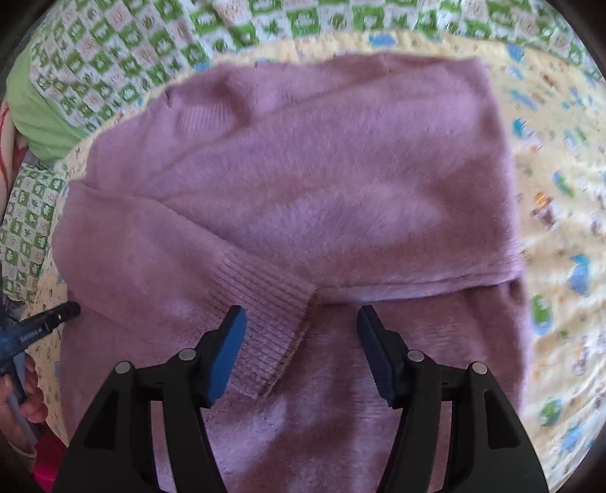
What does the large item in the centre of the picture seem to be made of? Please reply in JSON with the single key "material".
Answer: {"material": "soft knitted fabric"}
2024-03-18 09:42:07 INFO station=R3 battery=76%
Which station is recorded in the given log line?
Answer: Station R3
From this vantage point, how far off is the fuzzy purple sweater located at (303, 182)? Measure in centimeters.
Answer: Approx. 13.8 centimeters
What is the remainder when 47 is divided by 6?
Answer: The remainder is 5.
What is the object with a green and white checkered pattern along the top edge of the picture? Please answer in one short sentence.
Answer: It appears to be a piece of patterned fabric, possibly a pillow or bedding.
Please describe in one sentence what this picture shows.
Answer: A partly folded purple knitted garment lies on pale yellow patterned bedding, with two dark gripper fingers in the foreground and part of a person's hand at the left edge.
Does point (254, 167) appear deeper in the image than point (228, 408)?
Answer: Yep
